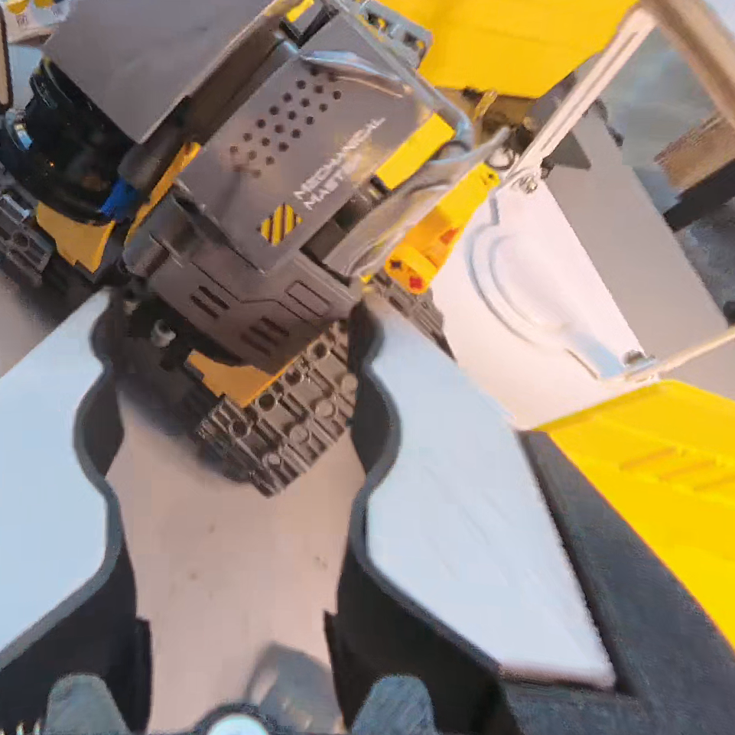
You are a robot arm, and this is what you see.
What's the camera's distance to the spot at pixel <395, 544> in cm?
It's 7.7 cm away.

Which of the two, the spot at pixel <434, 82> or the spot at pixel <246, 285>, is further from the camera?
The spot at pixel <434, 82>, I'd say.

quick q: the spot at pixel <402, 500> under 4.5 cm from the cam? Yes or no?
no

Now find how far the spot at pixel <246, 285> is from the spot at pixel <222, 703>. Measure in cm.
Roughly 14.9 cm.

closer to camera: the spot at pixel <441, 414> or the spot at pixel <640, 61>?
The spot at pixel <441, 414> is nearer the lens.

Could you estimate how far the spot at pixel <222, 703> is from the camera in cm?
Roughly 19.7 cm from the viewpoint.

